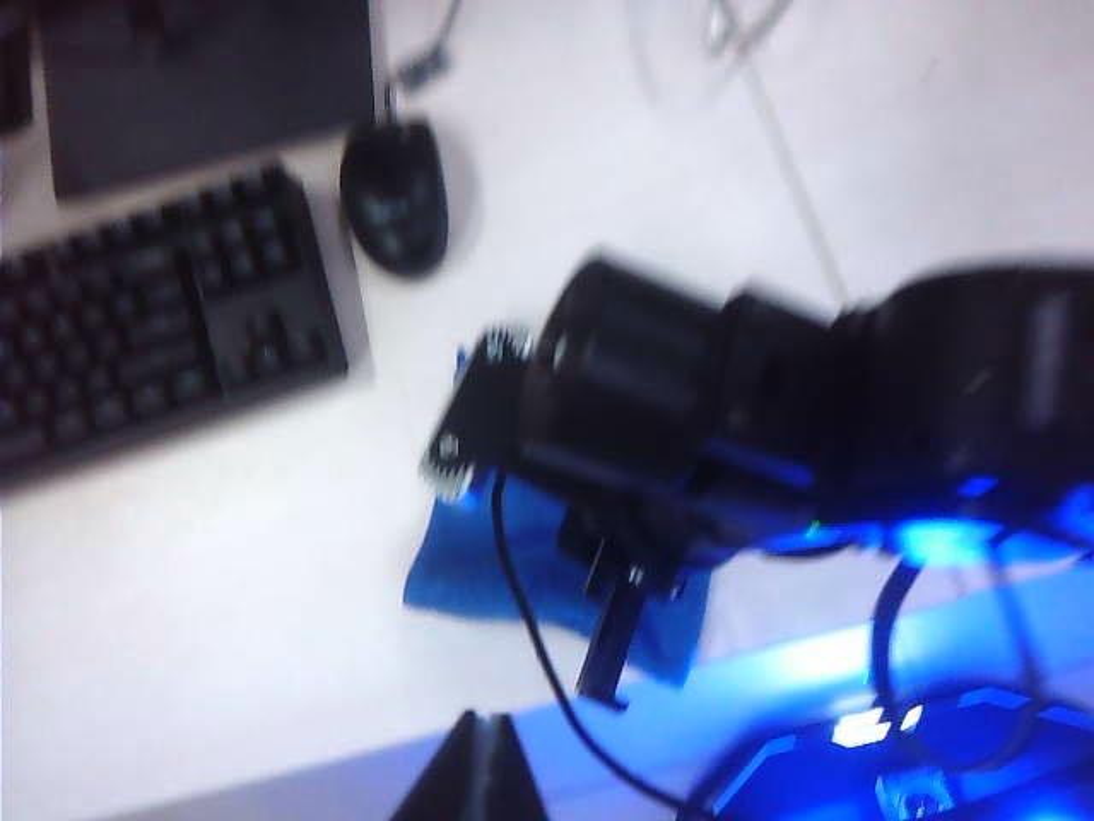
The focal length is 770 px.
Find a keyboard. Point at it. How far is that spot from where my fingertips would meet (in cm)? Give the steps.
Where the fingertips would meet: pixel (485, 723), depth ≈ 9.5 cm
Keyboard: pixel (156, 327), depth ≈ 44.4 cm
Forward = object depth - fingertip depth = 44.4 - 9.5 = 34.9 cm
Right of the fingertips ≈ -22.1 cm
Down from the fingertips ≈ -8.6 cm
Total distance = √(forward² + right² + down²) = √(34.9² + (-22.1)² + (-8.6)²) = 42.2 cm
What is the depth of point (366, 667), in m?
0.410
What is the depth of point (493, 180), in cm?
48.3
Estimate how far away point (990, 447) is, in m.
0.158
